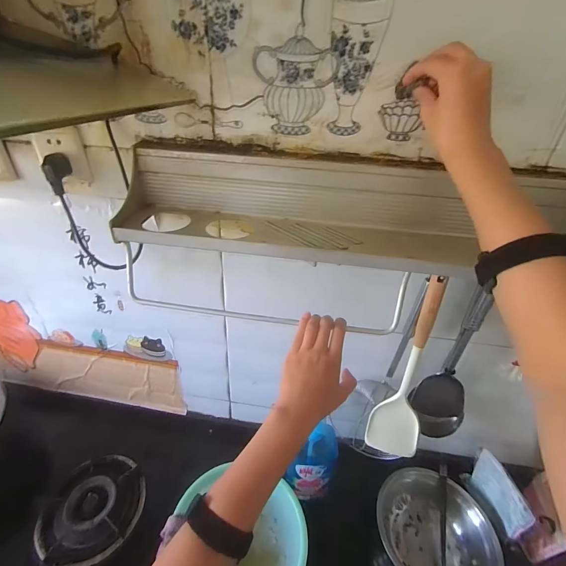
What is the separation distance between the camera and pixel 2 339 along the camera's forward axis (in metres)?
0.79

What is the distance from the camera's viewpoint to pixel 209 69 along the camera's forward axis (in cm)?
41.1

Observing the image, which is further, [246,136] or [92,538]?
[92,538]

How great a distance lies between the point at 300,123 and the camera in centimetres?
43.3

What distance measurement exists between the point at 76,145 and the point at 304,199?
0.37m

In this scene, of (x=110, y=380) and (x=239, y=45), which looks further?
(x=110, y=380)

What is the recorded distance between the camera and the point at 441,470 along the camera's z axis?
0.77 metres

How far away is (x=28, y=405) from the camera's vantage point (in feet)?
3.28

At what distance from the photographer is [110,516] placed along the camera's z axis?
677mm

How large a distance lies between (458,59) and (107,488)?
0.99 meters

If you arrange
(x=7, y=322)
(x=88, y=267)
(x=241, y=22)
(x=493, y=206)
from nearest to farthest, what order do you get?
(x=493, y=206) → (x=241, y=22) → (x=88, y=267) → (x=7, y=322)

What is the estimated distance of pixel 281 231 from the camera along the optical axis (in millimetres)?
436

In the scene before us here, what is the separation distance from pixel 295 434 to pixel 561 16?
1.835ft

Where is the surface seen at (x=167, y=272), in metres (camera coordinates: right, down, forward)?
(-0.232, -0.021, 0.614)

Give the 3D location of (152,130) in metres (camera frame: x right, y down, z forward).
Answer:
(-0.195, -0.227, 0.459)

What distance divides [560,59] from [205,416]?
0.97 meters

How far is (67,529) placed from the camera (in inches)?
25.49

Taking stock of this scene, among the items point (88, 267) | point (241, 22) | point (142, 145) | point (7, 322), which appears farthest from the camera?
point (7, 322)

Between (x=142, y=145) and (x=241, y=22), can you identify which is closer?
(x=241, y=22)

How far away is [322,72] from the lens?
0.40 metres

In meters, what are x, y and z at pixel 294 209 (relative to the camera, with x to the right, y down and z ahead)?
(0.016, -0.111, 0.477)

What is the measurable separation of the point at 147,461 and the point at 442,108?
1.00 m

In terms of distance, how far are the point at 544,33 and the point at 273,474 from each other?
1.938 feet
